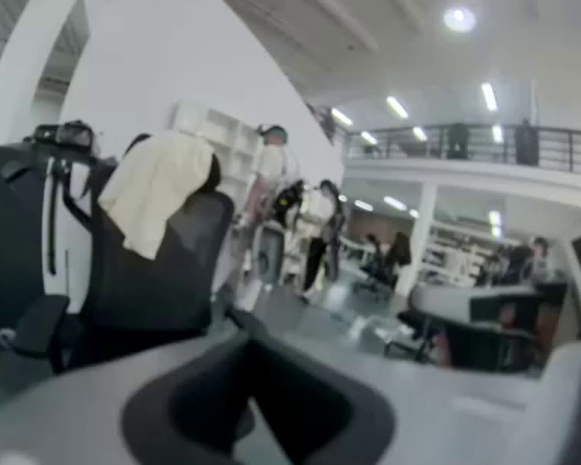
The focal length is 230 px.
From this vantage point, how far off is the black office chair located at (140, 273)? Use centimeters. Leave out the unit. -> 64.0
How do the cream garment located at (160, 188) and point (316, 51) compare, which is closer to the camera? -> cream garment located at (160, 188)
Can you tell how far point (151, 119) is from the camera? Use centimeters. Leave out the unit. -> 182.5
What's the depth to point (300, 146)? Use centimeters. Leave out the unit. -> 315.6
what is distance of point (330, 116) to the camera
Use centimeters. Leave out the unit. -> 604.6
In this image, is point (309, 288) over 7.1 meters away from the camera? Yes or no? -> No.
